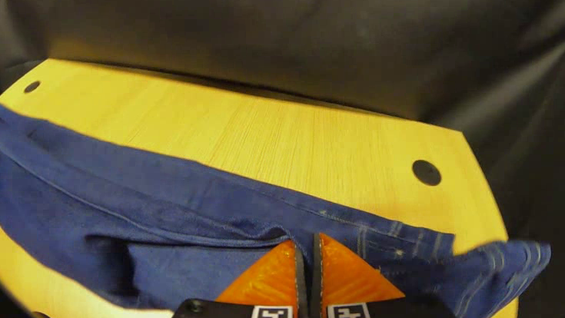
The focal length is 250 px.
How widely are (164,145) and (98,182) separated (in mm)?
116

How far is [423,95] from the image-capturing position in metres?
0.39

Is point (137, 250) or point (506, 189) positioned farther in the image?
point (506, 189)

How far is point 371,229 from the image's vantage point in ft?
0.85

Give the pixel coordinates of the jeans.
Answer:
(69, 200)

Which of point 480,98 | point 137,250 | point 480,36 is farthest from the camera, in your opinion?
point 480,98

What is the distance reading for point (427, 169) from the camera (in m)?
0.35

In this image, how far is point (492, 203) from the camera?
0.31 metres

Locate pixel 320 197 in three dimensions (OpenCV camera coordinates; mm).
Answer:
(47, 55, 302)

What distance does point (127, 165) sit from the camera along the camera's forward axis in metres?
0.28

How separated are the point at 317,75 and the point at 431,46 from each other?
0.659 ft

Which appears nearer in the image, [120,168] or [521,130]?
[120,168]

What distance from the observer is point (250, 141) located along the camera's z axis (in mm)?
355

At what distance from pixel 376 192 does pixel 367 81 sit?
0.688 feet

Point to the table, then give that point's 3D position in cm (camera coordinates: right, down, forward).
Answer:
(277,139), at (-0.8, -3.2, 36.6)

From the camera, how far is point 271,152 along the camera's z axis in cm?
34.7

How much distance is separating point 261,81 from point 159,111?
0.18 meters

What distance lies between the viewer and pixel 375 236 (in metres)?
0.25

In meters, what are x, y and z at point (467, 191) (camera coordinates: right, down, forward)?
(0.302, 0.073, 0.326)
